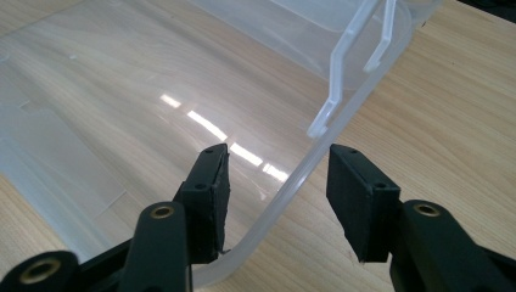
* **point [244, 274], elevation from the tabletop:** 0.0 cm
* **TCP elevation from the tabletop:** 8.4 cm
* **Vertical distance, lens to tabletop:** 18.4 cm
